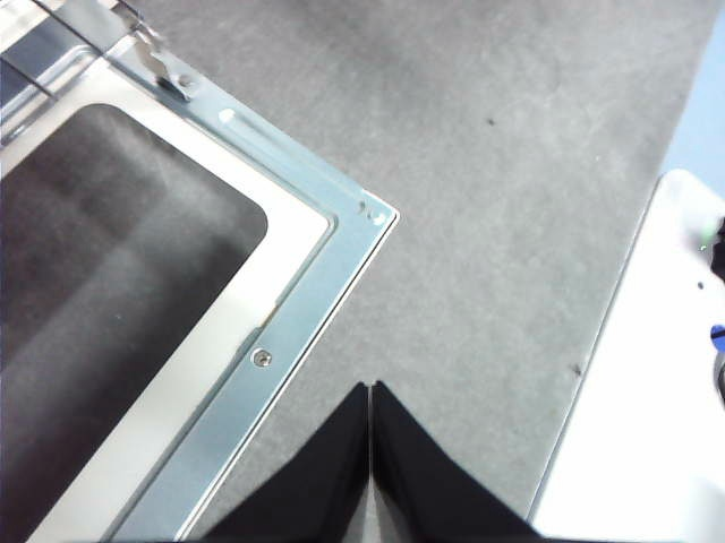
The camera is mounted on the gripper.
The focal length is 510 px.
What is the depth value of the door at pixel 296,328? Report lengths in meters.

~0.213 meters

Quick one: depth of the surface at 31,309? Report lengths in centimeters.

~21.9 centimeters

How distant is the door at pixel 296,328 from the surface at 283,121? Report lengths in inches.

~5.0 inches

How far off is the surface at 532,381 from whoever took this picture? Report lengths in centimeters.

~29.8 centimeters

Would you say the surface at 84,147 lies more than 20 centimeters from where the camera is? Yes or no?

yes

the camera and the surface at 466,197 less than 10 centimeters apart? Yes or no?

no

